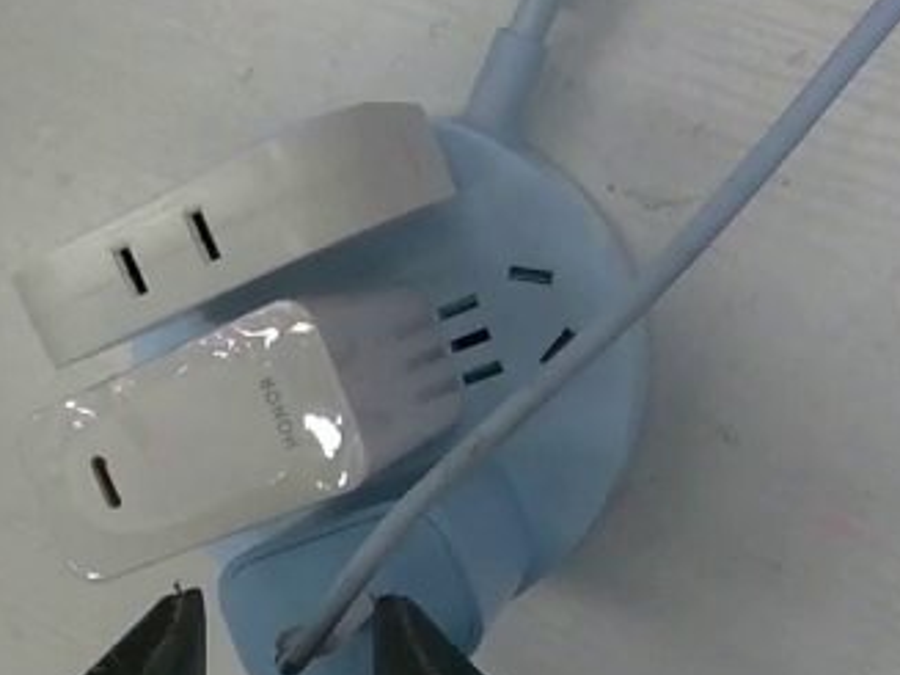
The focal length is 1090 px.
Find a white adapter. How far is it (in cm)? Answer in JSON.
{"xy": [345, 172], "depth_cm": 14.6}
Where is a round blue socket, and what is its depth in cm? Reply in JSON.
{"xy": [516, 263], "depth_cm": 18.7}
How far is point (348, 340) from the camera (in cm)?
15.4
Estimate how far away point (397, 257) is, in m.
0.185
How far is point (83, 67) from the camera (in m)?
0.244
